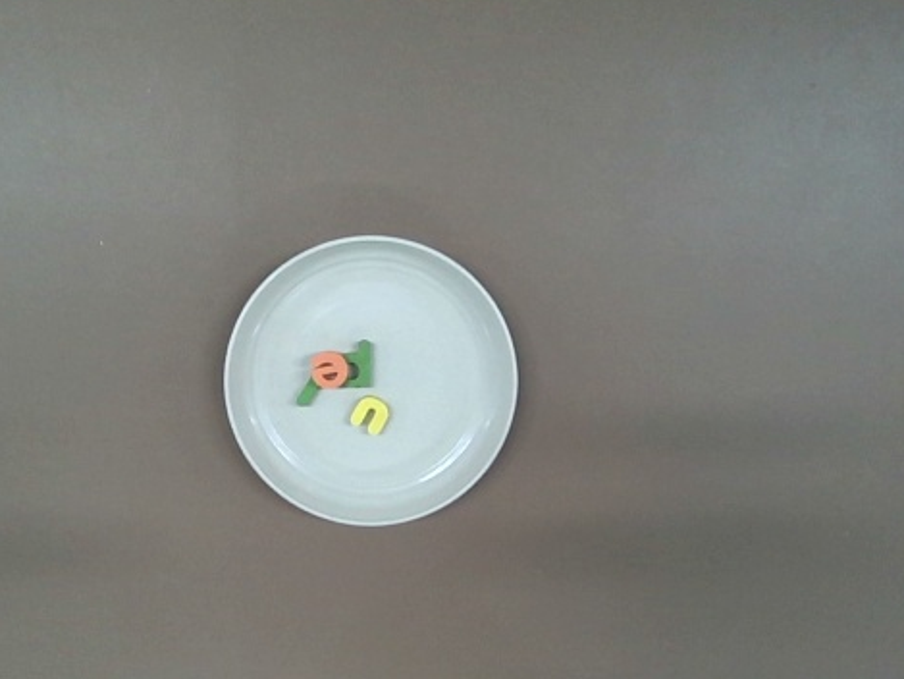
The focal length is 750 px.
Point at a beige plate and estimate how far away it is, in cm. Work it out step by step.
Location: (386, 485)
Edge pixels: (222, 380), (517, 380)
Span in pixels = 517 - 222 = 295 px
Actual span: about 19.9 cm
Depth = focal length * actual span / span in pixels = 750 * 19.9 / 295 = 50.6 cm
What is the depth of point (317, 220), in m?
0.503
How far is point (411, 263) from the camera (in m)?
0.495
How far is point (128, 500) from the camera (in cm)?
55.1
